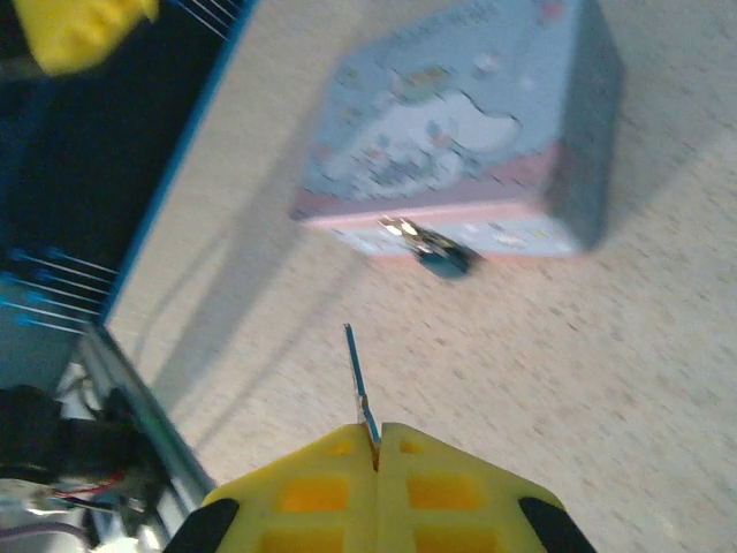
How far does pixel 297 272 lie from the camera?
0.398 meters

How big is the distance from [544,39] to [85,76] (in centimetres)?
68.7

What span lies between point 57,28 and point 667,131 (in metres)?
0.267

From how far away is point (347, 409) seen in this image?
309 millimetres

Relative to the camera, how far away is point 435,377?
272mm

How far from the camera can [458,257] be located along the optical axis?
0.887 ft

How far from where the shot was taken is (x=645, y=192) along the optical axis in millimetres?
225

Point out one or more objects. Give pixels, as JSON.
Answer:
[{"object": "key", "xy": [357, 371]}]

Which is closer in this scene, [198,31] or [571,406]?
[571,406]

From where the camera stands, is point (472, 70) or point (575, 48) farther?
point (472, 70)

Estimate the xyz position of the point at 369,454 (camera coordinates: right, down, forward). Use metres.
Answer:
(0.000, 0.030, 0.077)

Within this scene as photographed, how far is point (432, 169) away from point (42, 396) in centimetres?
43.2

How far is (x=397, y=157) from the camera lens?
0.798 feet

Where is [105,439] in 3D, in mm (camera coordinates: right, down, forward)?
(-270, 161, 455)

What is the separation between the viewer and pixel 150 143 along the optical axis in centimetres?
72.5

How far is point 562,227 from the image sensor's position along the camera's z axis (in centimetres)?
20.6

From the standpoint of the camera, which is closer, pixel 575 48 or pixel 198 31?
pixel 575 48

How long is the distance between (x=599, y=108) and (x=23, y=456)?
0.505 metres
